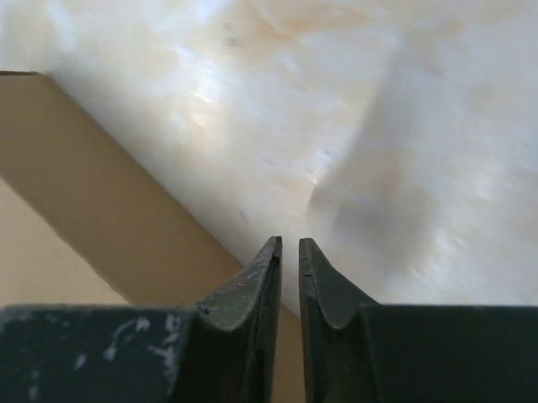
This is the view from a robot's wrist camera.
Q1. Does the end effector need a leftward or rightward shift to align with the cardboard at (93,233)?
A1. Left.

